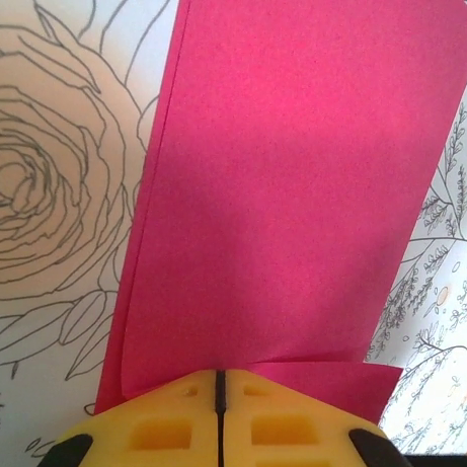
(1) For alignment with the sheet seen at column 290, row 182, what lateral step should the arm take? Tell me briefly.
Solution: Roughly 16 mm right for the sheet seen at column 290, row 182.
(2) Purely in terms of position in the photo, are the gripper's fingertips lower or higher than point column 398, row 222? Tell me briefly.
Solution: The gripper's fingertips are lower in the photo.
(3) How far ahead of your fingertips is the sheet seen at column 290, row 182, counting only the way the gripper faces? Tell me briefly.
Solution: Approx. 17 mm.
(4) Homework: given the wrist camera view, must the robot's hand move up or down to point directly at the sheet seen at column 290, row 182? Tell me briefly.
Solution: Move the hand up.
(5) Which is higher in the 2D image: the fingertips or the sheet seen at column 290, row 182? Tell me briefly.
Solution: In the 2D image, the sheet seen at column 290, row 182 appears higher than the fingertips.
